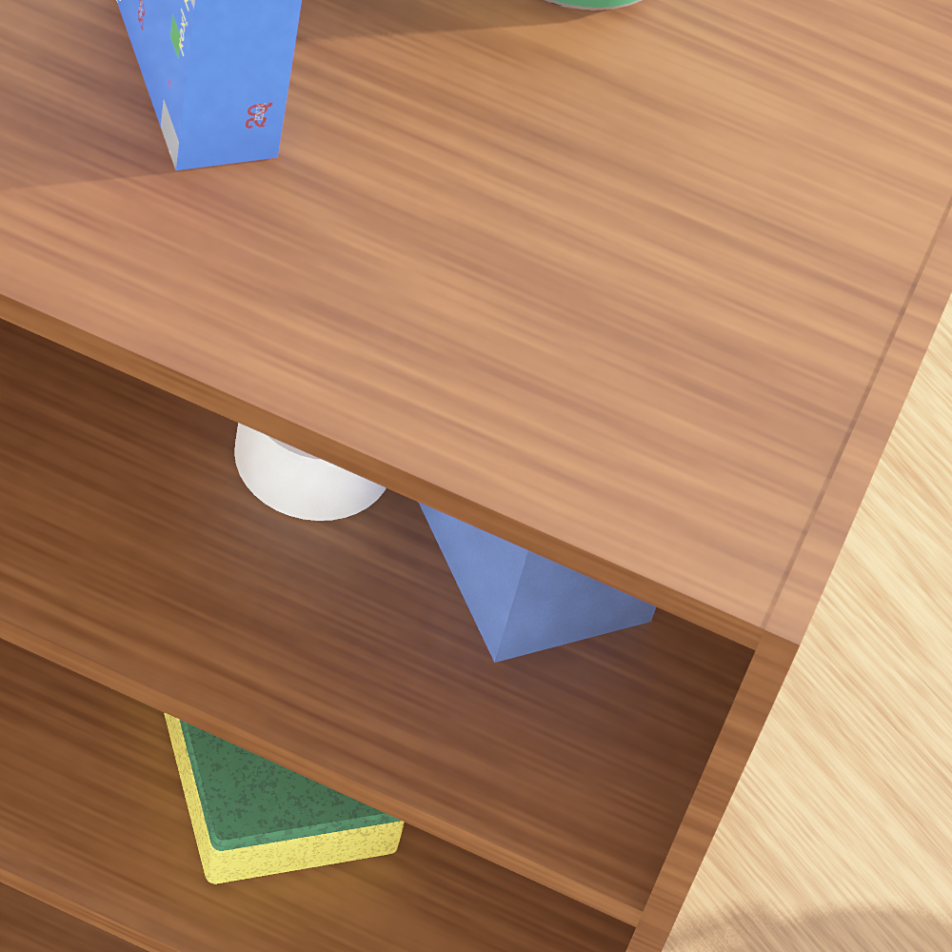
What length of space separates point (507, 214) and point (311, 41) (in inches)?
2.97

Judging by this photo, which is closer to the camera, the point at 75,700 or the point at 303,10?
the point at 303,10

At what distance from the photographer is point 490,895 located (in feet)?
3.010

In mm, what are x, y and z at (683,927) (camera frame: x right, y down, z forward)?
(80, 174, 1090)

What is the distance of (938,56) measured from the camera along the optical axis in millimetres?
786

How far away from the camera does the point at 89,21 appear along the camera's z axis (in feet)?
2.431

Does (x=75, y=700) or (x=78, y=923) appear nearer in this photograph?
(x=75, y=700)

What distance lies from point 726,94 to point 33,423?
22.6cm

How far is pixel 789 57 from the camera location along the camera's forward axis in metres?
0.776

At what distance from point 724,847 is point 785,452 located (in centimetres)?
45.1

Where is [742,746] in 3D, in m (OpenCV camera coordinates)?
(0.065, 0.066, 0.693)

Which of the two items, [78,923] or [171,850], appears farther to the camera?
[78,923]

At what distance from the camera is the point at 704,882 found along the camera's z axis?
3.621 feet

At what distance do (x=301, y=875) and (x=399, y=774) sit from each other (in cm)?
14.4

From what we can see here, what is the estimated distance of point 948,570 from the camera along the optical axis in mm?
1217

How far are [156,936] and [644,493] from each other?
292 mm

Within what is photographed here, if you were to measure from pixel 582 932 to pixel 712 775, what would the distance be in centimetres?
22.2

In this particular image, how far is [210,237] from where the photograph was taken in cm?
70.3

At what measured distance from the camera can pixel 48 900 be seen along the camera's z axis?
0.898 m

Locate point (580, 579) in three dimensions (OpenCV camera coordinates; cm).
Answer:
(2.9, 2.9, 78.7)

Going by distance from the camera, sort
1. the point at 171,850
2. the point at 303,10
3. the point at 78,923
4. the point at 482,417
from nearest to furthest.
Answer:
the point at 482,417, the point at 303,10, the point at 171,850, the point at 78,923

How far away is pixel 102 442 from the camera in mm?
831

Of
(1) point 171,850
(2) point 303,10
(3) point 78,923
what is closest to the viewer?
(2) point 303,10
